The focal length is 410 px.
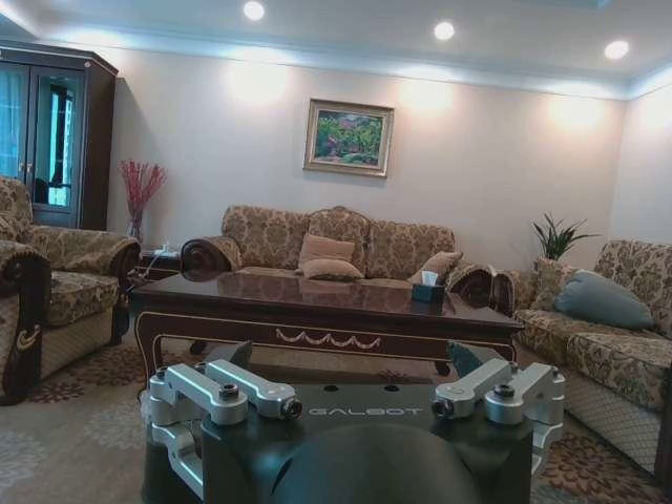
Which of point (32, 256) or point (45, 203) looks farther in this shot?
point (45, 203)

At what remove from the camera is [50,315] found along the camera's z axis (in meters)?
1.825

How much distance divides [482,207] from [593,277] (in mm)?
1768

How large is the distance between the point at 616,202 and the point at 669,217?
25.09 inches

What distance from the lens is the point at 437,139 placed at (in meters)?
3.894

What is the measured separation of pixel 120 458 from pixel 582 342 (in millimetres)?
1996

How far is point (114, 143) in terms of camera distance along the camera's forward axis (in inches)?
150.89

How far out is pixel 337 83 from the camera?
151.47 inches

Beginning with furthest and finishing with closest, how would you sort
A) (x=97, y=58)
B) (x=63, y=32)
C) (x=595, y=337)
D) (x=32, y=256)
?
(x=63, y=32), (x=97, y=58), (x=595, y=337), (x=32, y=256)

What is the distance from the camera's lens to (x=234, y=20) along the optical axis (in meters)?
3.488

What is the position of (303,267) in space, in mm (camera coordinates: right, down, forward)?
(-202, 92, 3143)

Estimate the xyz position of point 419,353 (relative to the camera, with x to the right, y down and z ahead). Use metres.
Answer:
(0.394, 0.436, 1.823)

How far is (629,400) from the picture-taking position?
1671 millimetres

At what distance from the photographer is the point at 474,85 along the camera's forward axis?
387.5 cm

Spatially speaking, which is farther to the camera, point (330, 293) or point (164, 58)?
point (164, 58)

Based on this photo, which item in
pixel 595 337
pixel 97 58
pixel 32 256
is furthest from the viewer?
pixel 97 58

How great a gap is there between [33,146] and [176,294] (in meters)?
2.724

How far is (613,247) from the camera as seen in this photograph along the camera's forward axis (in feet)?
8.839

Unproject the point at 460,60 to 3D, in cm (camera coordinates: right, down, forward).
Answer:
(121.2, -181.9, 381.4)

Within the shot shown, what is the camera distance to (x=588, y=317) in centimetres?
228.2

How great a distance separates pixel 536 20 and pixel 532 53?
552mm

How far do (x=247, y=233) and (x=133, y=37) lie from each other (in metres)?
2.140
